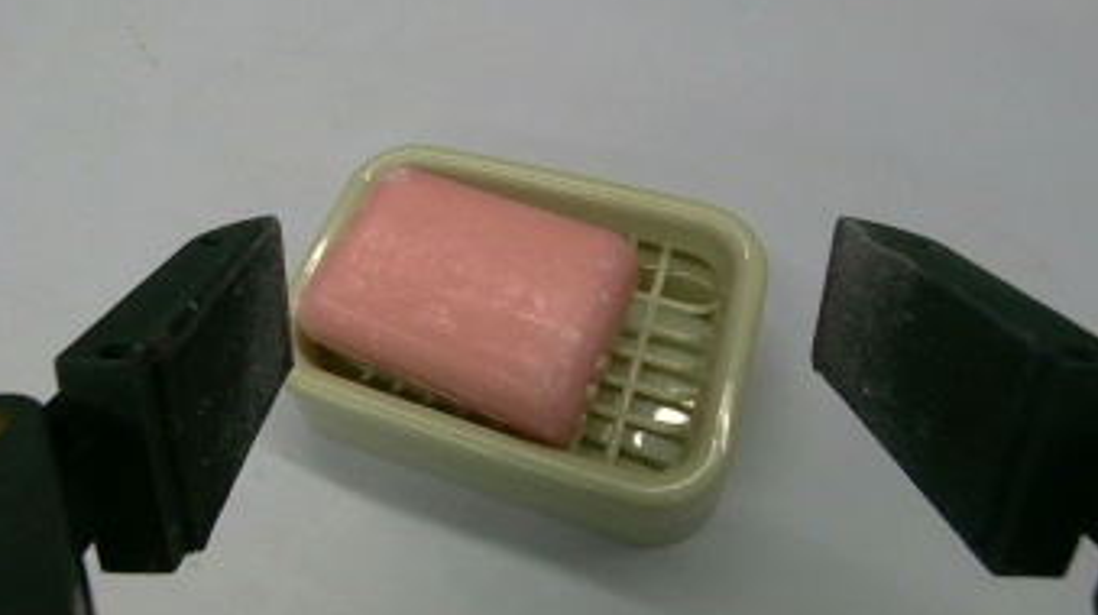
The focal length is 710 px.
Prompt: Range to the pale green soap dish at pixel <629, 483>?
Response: 0.155 metres

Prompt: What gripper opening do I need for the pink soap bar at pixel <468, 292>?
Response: 0.052 metres

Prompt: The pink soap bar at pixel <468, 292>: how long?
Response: 0.074 metres

